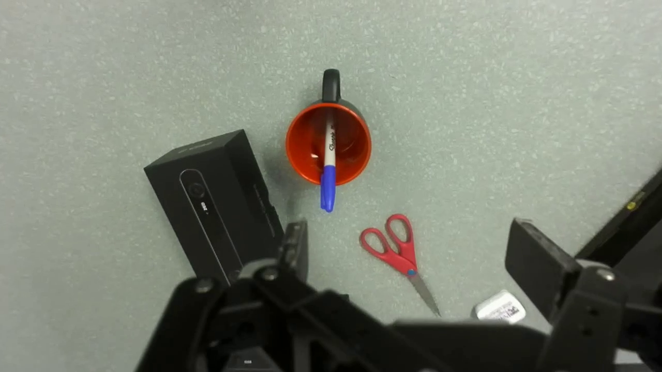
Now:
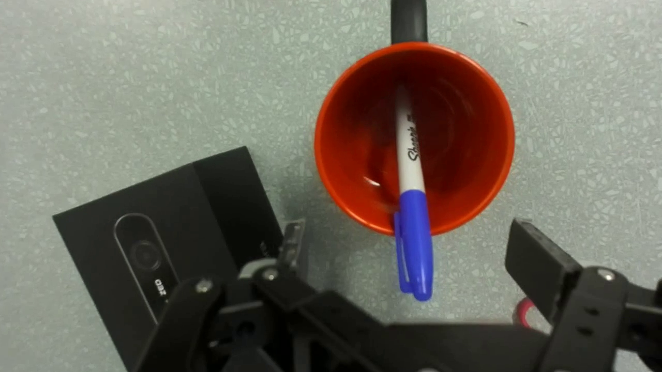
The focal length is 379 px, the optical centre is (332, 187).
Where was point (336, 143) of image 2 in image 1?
[295, 139]
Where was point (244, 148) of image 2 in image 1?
[242, 130]
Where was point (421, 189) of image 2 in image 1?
[333, 164]
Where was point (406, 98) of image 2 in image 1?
[331, 116]
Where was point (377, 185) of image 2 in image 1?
[315, 157]
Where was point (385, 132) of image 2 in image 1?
[322, 127]
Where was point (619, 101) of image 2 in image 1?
[437, 120]
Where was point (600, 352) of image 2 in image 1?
on the gripper
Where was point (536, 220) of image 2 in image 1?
[397, 177]
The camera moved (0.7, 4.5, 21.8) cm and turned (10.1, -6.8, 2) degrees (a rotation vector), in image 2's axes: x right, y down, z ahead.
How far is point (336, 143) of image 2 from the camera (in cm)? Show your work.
Match in image 1: (295, 139)
Lens distortion: small
Corrected for the turn = (295, 139) rotated by (-10.1, 6.8, -2) degrees = (340, 207)
Disparity in y = 207 - 143 = 64 px
Pixels from centre = 207 - 187 = 20 px
Depth = (focal length * move down - pixels from centre * move ahead) / disparity = (379 * 4.5 - 20 * 21.8) / 64 = (1705.5 - 436) / 64 = 1269.5 / 64 = 19.8 cm
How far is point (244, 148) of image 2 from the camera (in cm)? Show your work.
Match in image 1: (242, 130)
Lens distortion: small
Corrected for the turn = (242, 130) rotated by (-10.1, 6.8, -2) degrees = (288, 200)
Disparity in y = 200 - 148 = 52 px
Pixels from centre = 200 - 187 = 13 px
Depth = (focal length * move down - pixels from centre * move ahead) / disparity = (379 * 4.5 - 13 * 21.8) / 52 = (1705.5 - 283.4) / 52 = 1422.1 / 52 = 27.3 cm
